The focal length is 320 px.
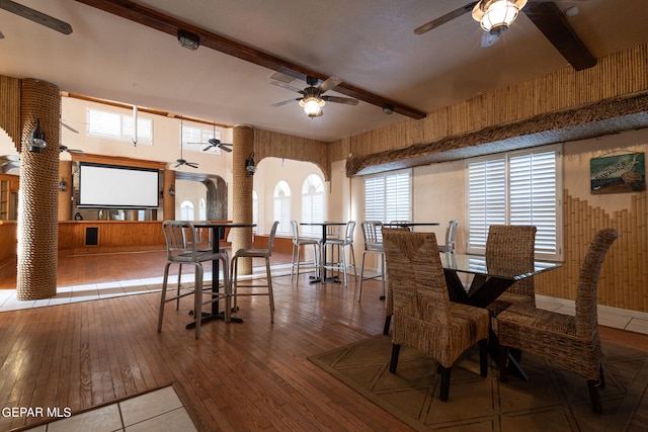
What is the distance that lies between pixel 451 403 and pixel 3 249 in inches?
335

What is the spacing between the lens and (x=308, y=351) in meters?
2.53

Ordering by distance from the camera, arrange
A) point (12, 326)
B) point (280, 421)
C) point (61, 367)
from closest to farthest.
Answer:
point (280, 421)
point (61, 367)
point (12, 326)

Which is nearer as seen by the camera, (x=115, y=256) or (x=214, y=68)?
(x=214, y=68)

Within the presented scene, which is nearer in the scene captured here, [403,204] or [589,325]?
[589,325]

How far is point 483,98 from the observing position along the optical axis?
14.0 feet

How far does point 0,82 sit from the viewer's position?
12.5 feet

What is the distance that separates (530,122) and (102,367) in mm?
4758

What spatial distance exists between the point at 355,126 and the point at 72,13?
4158 mm

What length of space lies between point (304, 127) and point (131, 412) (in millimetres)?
5029

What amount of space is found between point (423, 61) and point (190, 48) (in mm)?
2309

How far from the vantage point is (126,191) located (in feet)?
32.6

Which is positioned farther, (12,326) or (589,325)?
(12,326)

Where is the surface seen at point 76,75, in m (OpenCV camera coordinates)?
(-2.94, -1.67, 3.76)

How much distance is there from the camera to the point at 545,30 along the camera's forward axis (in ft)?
8.71

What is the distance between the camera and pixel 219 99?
4523mm

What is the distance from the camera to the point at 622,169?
11.1 ft

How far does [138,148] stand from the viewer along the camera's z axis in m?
9.87

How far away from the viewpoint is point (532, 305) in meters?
2.52

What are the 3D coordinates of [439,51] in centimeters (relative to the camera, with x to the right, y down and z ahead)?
(115, -164, 314)

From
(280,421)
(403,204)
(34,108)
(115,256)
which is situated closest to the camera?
(280,421)

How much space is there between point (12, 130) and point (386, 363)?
4.99m

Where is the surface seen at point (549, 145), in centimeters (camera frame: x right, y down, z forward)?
(280, -88, 394)
